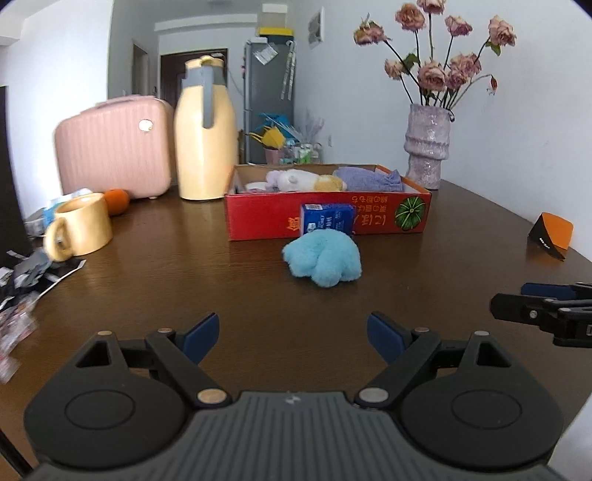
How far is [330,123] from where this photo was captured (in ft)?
6.245

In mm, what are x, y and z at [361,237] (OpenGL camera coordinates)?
(100, 16, -408)

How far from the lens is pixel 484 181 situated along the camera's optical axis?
0.690 metres

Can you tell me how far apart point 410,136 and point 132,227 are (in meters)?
0.708

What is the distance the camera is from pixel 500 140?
589 millimetres

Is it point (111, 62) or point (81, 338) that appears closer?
point (81, 338)

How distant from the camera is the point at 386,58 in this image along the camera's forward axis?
108.0cm

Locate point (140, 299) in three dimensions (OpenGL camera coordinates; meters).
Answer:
(-0.167, -0.056, -0.263)

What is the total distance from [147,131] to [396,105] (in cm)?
108.9

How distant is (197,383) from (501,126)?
88.7 centimetres

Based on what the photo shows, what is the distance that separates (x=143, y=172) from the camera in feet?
1.723

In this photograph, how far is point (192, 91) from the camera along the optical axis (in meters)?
0.459

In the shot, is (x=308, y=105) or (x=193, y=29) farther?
(x=193, y=29)

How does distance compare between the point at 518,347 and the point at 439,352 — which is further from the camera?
the point at 518,347

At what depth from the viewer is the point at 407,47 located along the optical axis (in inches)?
35.14

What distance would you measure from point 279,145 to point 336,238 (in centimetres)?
239.6

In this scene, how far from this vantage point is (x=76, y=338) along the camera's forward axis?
0.199 m
